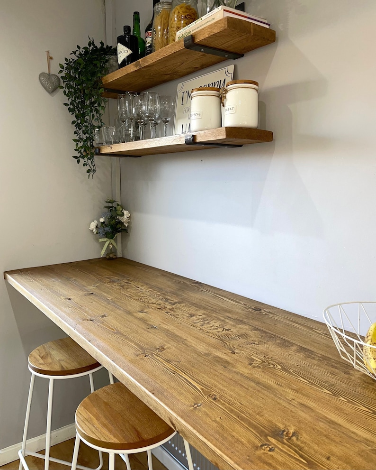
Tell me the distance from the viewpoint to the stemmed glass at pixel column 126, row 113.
7.6 ft, roughly.

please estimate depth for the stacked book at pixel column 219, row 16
The camera is 6.0 ft from the stacked book at pixel column 219, row 16.

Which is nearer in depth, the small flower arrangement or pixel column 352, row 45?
pixel column 352, row 45

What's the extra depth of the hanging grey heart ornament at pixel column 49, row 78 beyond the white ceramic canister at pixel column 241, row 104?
That's about 2.2 ft.

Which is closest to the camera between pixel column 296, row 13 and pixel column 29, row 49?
Closer: pixel column 296, row 13

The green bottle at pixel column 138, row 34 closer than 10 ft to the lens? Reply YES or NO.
YES

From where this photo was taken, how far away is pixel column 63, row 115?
I'd say 8.5 ft.

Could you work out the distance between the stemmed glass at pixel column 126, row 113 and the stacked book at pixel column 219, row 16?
It comes to 2.1 ft.

